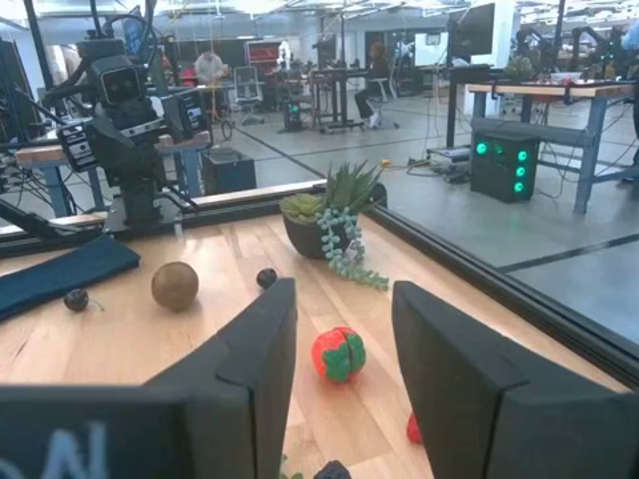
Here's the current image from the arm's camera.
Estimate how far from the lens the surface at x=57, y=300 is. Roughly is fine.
Roughly 0.5 meters.
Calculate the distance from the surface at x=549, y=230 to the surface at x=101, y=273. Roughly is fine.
Roughly 2.8 meters.
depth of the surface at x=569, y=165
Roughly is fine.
Roughly 3.4 meters.
